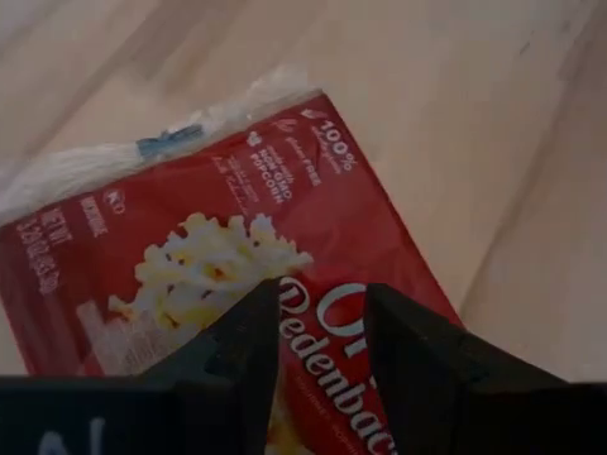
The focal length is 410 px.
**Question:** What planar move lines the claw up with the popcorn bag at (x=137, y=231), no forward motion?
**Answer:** left: 47 mm, then up: 21 mm

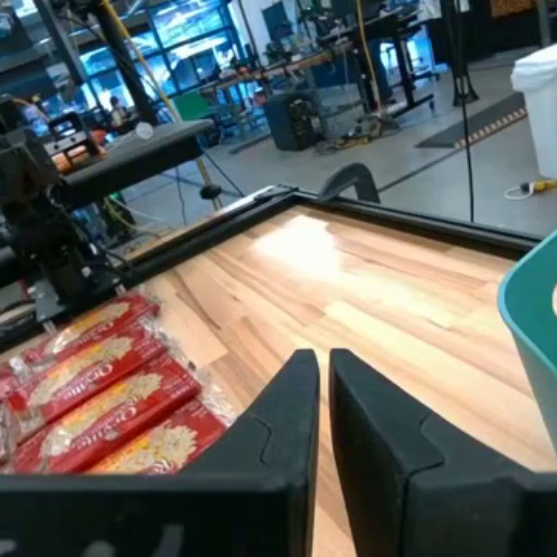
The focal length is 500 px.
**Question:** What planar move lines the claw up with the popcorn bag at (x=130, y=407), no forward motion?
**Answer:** left: 138 mm, then down: 194 mm

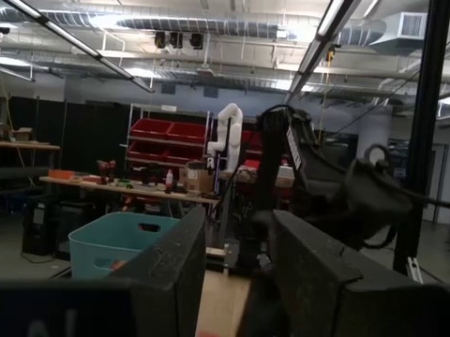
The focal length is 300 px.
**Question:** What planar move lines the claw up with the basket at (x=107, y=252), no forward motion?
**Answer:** left: 189 mm, then down: 240 mm

